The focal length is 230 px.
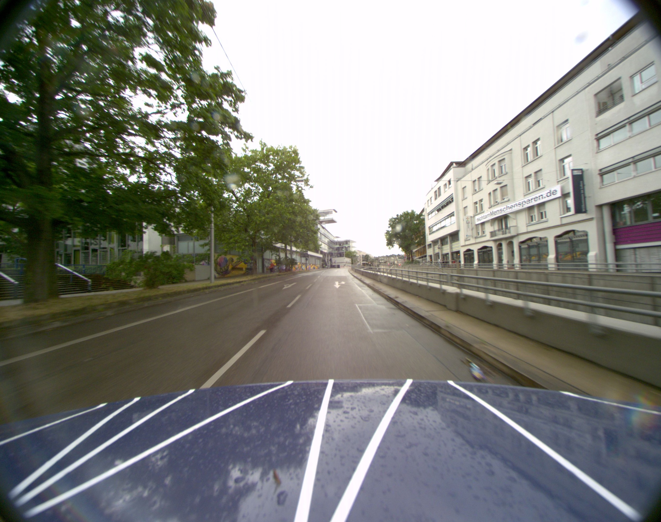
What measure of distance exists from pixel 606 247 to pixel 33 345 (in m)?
33.5

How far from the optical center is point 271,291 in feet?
48.1

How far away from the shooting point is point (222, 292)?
1433 cm

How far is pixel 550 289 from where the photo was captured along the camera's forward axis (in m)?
12.1

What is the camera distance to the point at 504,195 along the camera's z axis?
29438 millimetres

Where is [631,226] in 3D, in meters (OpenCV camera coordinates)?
(23.49, -2.90, 18.19)

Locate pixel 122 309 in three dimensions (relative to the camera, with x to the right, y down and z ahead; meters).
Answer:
(-7.94, 1.74, 8.82)

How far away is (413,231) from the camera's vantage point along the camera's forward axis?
71.3m

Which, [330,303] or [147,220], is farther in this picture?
[147,220]

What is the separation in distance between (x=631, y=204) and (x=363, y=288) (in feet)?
74.7

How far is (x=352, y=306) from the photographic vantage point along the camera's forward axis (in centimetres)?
889

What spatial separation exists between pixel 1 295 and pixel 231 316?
16668 mm

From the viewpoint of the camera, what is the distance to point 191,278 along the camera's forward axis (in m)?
24.9

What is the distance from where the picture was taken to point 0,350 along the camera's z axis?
499cm

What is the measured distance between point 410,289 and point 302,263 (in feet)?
164

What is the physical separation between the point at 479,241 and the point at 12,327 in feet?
141

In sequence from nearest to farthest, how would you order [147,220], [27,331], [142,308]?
[27,331] → [142,308] → [147,220]

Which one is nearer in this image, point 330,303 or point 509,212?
point 330,303

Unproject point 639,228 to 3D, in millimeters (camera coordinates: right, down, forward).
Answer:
(23403, -2686, 17679)

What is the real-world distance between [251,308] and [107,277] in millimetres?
19797

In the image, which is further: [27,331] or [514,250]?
[514,250]

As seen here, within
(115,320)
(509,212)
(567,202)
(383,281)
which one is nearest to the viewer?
(115,320)

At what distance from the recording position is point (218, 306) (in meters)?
9.69
